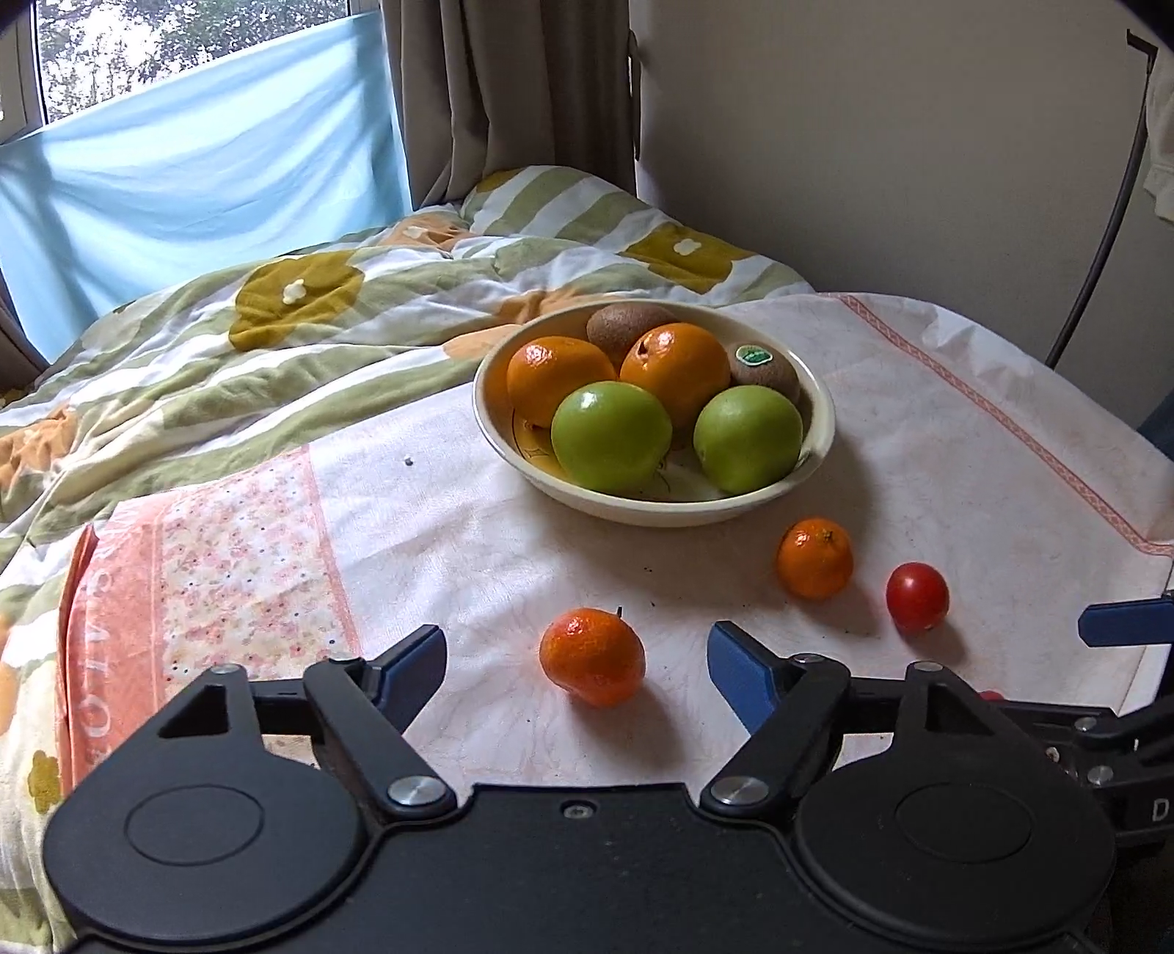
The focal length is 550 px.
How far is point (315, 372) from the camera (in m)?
0.684
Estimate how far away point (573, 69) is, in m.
1.051
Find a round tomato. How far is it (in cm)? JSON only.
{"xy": [917, 594], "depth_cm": 20.5}
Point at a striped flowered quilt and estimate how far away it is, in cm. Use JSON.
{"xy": [256, 345], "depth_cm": 74.5}
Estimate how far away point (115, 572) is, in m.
0.241
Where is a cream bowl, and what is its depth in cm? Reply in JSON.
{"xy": [821, 432], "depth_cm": 26.5}
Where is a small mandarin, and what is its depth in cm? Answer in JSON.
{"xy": [593, 654], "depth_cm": 18.6}
